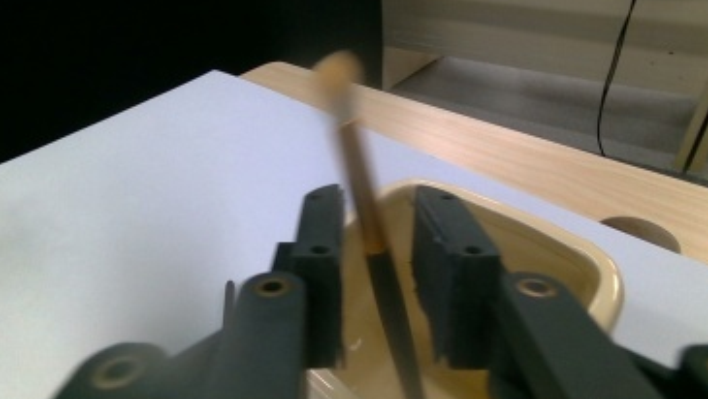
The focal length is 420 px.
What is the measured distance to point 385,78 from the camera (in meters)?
1.876

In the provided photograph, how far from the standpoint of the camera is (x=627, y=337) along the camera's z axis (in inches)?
8.35

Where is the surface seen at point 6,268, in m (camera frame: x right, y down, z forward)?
(-0.274, 0.054, 0.320)

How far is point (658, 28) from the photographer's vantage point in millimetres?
1081

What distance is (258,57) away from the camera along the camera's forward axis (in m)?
1.005

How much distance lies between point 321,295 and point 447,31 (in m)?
1.592

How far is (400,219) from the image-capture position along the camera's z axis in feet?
0.509

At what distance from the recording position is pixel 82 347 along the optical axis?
9.92 inches

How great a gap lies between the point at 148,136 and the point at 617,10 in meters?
1.207

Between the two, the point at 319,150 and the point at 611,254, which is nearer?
the point at 611,254

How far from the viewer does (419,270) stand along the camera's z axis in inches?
3.88

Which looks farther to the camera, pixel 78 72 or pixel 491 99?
pixel 491 99

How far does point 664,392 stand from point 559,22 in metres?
1.401

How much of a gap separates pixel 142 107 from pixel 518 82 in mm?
1627

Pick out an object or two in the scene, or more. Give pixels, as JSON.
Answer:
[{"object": "brush", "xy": [357, 171]}]

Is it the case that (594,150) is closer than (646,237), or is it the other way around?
(646,237)

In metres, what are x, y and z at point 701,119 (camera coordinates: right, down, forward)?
(0.924, -0.214, 1.142)

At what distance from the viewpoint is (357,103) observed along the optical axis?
19.81 inches
